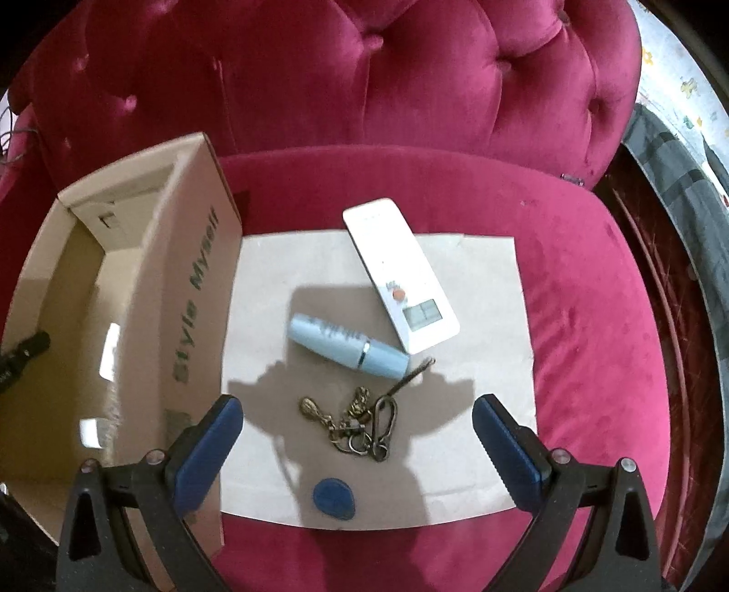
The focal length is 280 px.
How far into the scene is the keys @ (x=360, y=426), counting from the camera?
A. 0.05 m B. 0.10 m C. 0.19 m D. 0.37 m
C.
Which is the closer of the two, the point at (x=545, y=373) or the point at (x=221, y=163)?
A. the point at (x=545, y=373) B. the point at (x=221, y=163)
A.
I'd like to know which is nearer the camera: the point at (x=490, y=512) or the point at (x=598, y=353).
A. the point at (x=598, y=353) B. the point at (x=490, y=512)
B.
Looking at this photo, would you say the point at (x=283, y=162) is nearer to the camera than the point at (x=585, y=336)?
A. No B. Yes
A.
